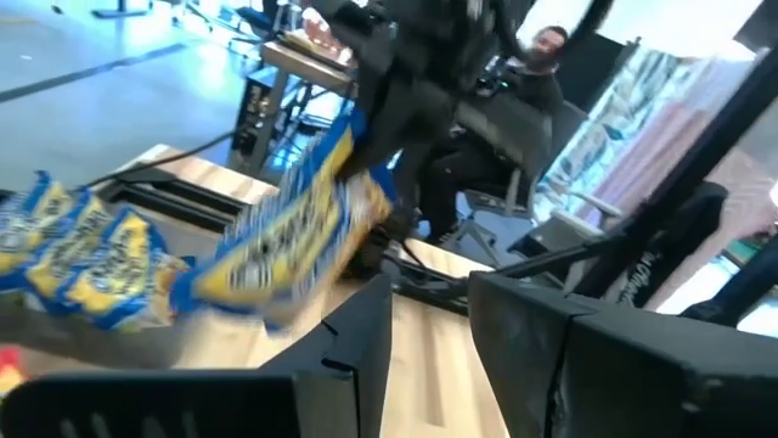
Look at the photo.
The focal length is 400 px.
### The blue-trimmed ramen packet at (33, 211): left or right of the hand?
left

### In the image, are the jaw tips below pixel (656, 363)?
nope

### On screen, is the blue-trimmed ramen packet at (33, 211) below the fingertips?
nope

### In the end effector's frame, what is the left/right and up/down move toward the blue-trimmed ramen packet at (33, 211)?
left: 0.348m, down: 0.059m

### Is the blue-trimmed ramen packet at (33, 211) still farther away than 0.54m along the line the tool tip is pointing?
nope

